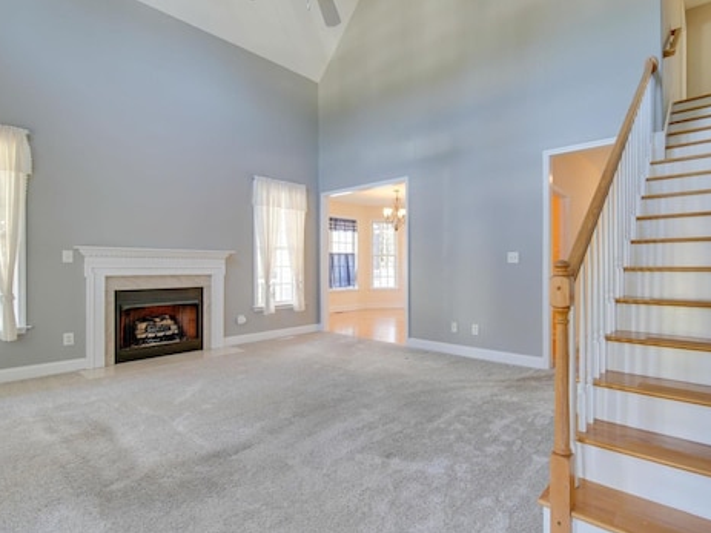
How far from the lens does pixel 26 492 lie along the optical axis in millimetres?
2100

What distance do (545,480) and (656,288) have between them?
1.26 meters

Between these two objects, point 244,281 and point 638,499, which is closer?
point 638,499

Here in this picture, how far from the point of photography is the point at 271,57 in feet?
19.4

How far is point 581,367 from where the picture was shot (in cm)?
155

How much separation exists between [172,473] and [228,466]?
0.89 ft

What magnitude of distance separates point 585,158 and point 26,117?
6.66m

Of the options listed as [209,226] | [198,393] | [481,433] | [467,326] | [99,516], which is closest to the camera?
[99,516]

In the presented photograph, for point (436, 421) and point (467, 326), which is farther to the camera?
point (467, 326)

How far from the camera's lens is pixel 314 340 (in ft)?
18.7

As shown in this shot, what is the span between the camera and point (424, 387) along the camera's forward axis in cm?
334

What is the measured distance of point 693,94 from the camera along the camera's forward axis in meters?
5.73

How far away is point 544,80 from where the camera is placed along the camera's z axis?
380 cm

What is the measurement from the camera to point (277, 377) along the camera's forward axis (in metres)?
3.87

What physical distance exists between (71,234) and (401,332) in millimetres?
4359

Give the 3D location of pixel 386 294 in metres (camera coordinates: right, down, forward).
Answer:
(0.89, 0.74, 10.00)

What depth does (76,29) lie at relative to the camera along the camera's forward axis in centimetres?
447

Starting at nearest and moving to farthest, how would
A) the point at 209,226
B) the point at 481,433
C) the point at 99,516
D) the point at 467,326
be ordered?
the point at 99,516 → the point at 481,433 → the point at 467,326 → the point at 209,226

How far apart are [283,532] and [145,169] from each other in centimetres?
450

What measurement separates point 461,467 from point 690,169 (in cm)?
281

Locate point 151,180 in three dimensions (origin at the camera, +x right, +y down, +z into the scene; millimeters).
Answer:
(-2375, -1022, 4939)

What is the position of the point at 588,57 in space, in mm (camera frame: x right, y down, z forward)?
(2310, -2051, 3493)

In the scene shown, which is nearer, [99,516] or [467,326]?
[99,516]
